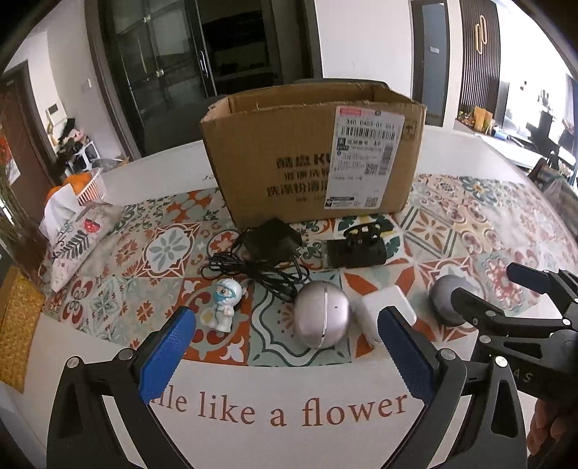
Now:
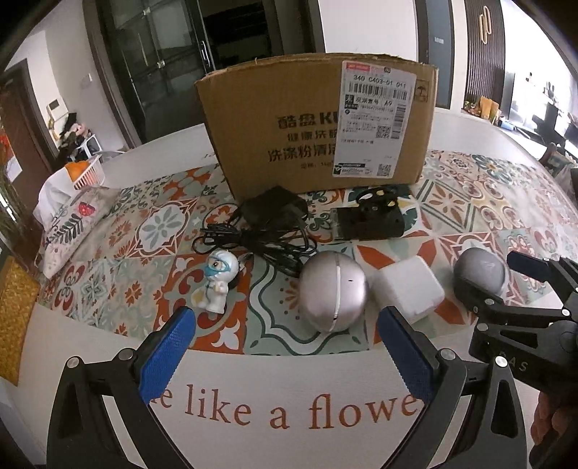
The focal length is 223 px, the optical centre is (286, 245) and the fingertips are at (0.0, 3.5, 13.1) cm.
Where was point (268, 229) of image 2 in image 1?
[267, 260]
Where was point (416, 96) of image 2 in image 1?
[403, 135]
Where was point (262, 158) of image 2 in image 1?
[262, 193]
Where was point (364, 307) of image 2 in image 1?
[347, 328]
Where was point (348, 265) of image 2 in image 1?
[335, 293]
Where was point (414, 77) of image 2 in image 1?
[402, 119]
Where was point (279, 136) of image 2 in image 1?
[277, 175]
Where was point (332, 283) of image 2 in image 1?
[321, 309]
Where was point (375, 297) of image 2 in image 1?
[357, 319]
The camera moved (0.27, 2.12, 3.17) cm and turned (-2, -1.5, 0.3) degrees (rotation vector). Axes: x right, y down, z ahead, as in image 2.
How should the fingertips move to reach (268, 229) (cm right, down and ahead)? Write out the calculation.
Same point in image 1: (267, 260)
Lens distortion: small
With the camera's turn undone = (267, 260) rotated by (2, 1.5, -0.3) degrees = (273, 252)
Parallax in y = 252 − 229 = 23 px
Pixels from centre = 252 − 245 = 7 px
Depth = (focal length × move down − pixels from centre × move ahead) ÷ parallax = (223 × 2.12 − 7 × 3.17) ÷ 23 = (472.76 − 22.19) ÷ 23 = 450.57 ÷ 23 = 19.6 cm
Right of the camera = (x − centre x) × depth ÷ focal length = (268 − 286) × 19.6 ÷ 223 = -1.6 cm
Down from the camera = (y − centre y) × depth ÷ focal length = (229 − 245) × 19.6 ÷ 223 = -1.4 cm
Offset = (right, down, depth) − fingertips = (-1.6, -1.4, 19.6) − (0.0, 3.5, 13.1) = (-1.6, -4.9, 6.5) cm
Between the fingers? no
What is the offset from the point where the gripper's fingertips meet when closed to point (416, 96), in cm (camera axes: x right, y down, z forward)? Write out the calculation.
Same point in image 1: (403, 135)
Lens distortion: too large to triangulate
Depth by eye ≈ 14.4 cm
Right of the camera ≈ 12.0 cm
Down from the camera ≈ -13.8 cm
Offset = (right, down, depth) − fingertips = (12.0, -13.8, 14.4) − (0.0, 3.5, 13.1) = (12.0, -17.3, 1.3) cm
Between the fingers? no
